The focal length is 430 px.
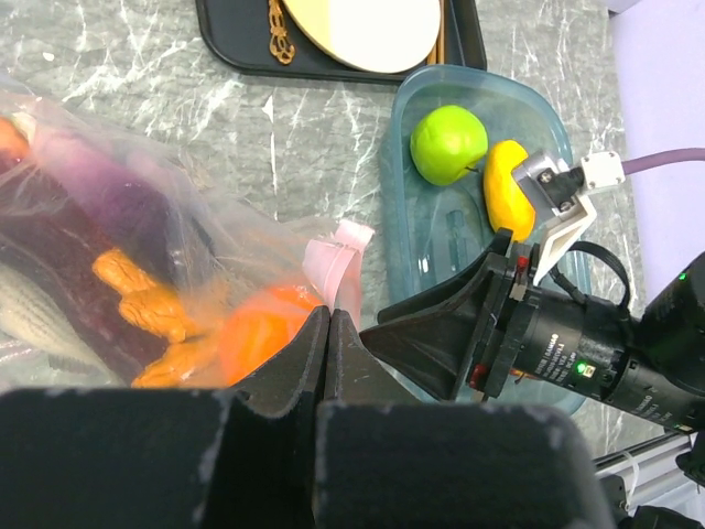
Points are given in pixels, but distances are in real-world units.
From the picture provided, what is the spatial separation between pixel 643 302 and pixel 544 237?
0.552m

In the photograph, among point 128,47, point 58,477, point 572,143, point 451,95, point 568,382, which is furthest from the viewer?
point 572,143

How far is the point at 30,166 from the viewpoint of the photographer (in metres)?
0.271

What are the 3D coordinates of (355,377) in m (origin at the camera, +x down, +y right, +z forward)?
(0.022, 0.001, 0.087)

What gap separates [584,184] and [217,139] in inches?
11.86

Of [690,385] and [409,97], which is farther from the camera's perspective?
[409,97]

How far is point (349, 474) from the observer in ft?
0.097

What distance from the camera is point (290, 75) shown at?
42.5cm

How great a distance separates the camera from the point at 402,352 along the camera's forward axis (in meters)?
0.296

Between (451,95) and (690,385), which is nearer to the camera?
(690,385)

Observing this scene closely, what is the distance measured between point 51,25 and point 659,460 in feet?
2.930

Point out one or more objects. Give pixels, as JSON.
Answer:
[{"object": "purple eggplant", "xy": [99, 204]}, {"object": "pink zipper", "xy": [339, 255]}]

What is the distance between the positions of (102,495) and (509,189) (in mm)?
505

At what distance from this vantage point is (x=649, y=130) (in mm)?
706

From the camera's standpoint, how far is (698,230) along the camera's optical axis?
651 mm

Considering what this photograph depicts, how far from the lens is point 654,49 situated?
2.286 ft

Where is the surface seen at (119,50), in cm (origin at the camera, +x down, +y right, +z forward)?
(-18.2, -19.4, 35.8)

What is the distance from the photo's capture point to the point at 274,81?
0.421m
